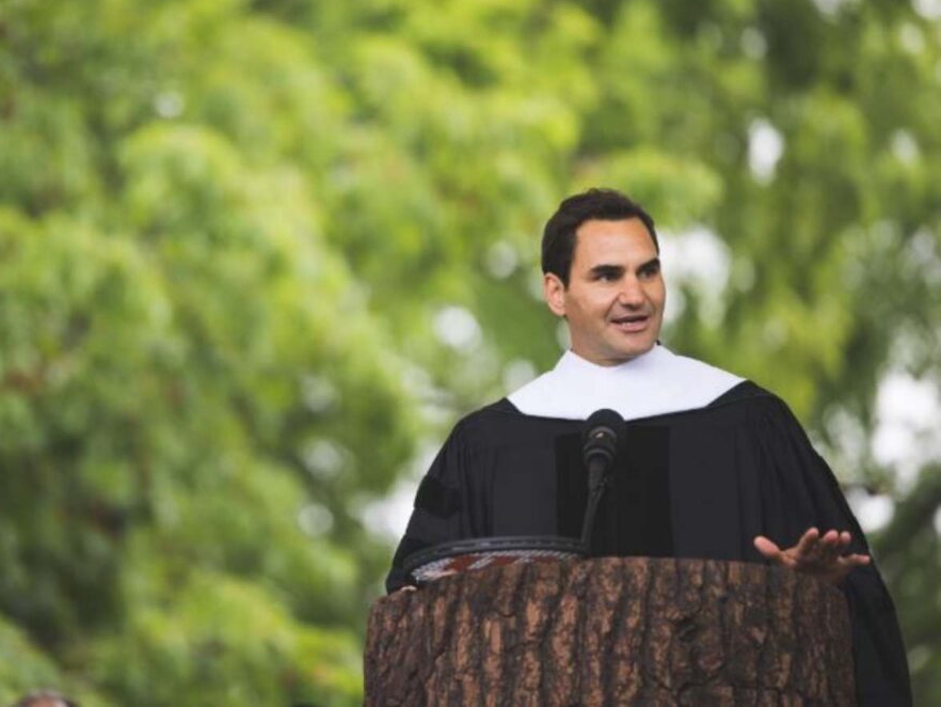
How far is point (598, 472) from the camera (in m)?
9.758
